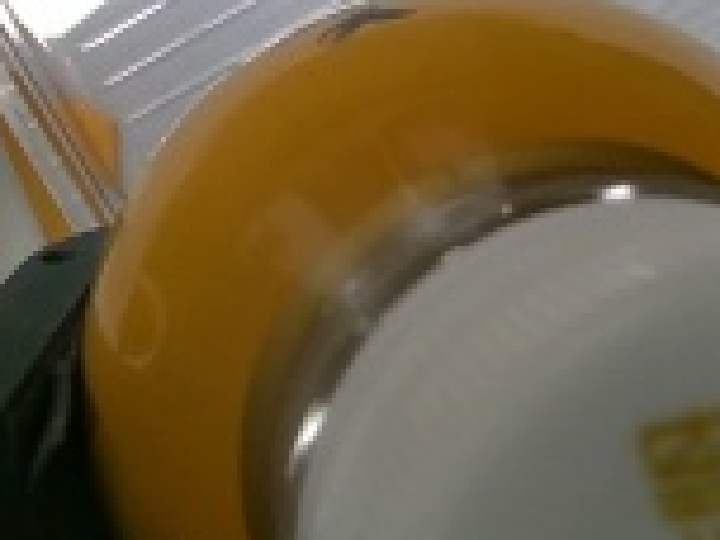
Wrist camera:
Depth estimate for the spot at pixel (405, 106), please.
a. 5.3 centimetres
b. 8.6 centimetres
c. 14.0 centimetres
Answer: b
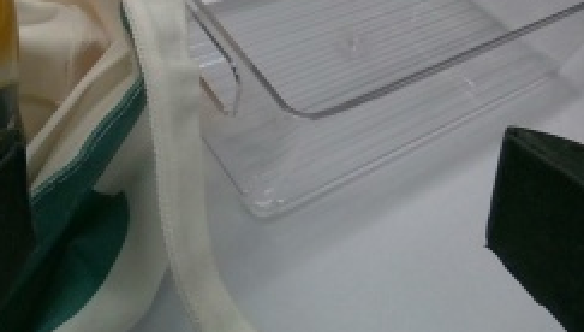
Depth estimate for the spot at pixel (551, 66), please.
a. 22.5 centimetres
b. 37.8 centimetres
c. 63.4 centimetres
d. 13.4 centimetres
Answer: b
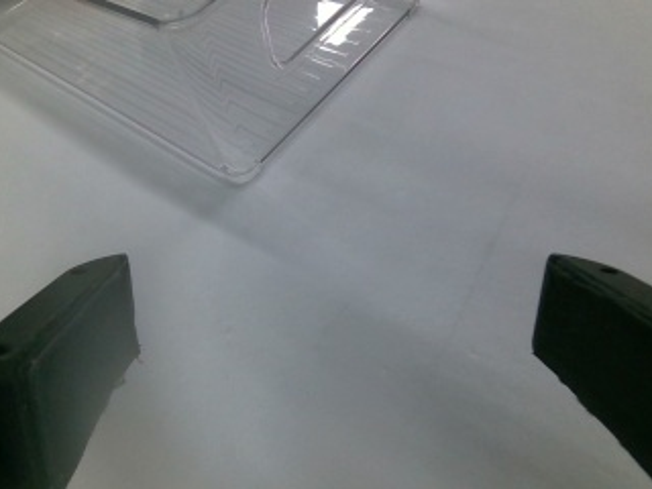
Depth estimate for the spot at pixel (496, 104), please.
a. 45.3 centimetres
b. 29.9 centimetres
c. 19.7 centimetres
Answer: c
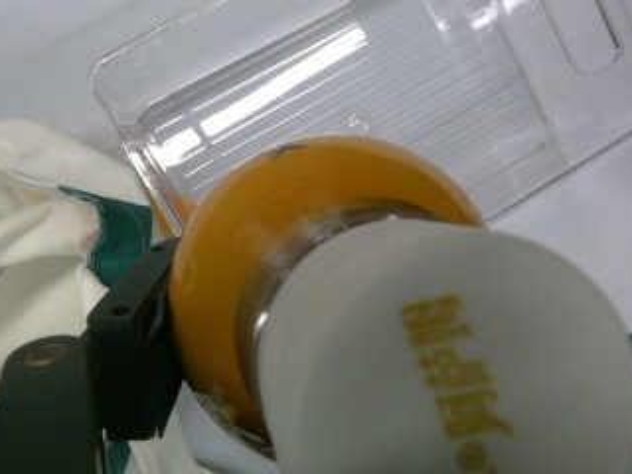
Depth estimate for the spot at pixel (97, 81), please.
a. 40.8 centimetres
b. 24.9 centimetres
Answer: b
